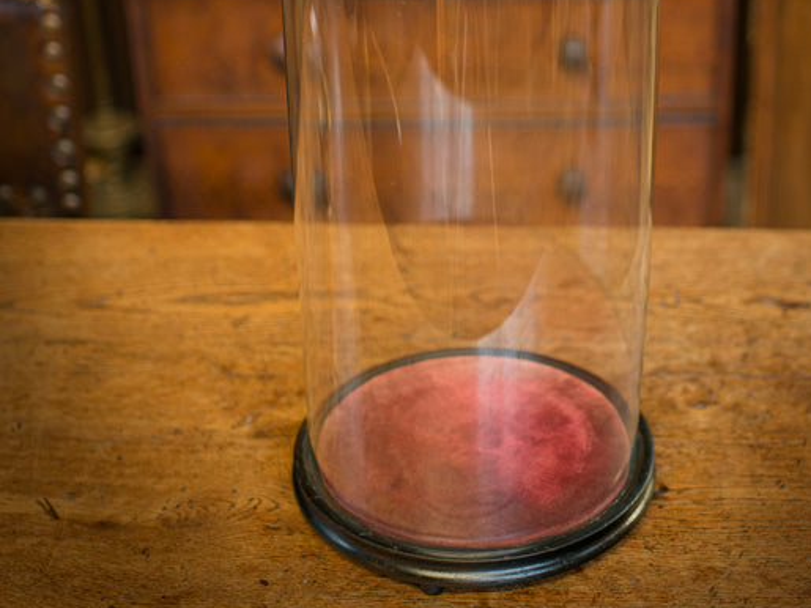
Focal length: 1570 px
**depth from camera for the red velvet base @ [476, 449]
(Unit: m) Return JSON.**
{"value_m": 1.000}

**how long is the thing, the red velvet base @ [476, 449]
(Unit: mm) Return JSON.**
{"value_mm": 203}

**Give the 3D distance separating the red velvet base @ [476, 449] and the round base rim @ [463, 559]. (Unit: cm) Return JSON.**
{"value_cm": 9.7}

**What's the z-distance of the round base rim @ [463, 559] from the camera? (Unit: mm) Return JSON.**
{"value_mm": 916}

